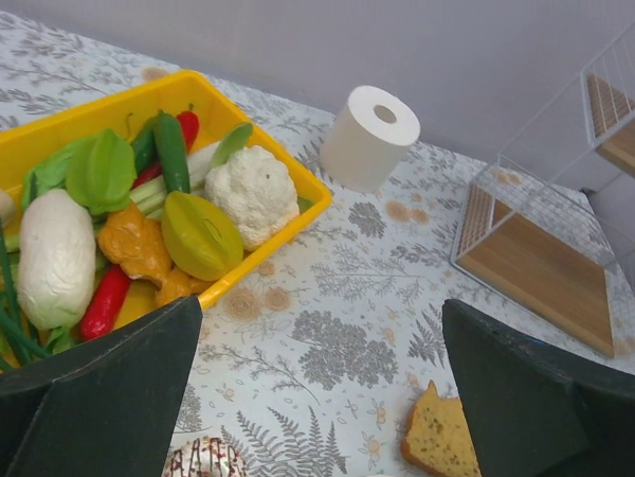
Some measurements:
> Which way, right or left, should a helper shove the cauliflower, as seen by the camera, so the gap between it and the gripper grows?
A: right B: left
B
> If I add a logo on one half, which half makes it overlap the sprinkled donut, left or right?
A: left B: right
A
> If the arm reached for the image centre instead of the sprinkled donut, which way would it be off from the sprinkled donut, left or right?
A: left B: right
B
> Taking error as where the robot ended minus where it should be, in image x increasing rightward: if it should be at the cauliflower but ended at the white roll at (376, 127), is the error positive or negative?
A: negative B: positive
B
